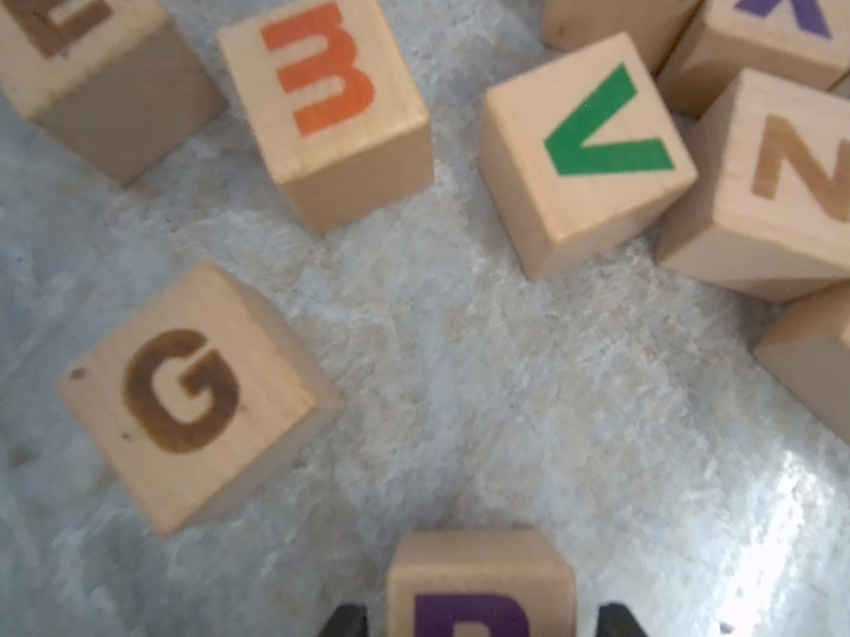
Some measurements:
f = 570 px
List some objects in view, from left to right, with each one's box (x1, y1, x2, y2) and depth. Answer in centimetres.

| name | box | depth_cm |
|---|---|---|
| wooden letter block | [58, 263, 344, 536] | 9.1 |
| wooden letter block | [480, 34, 697, 280] | 10.0 |

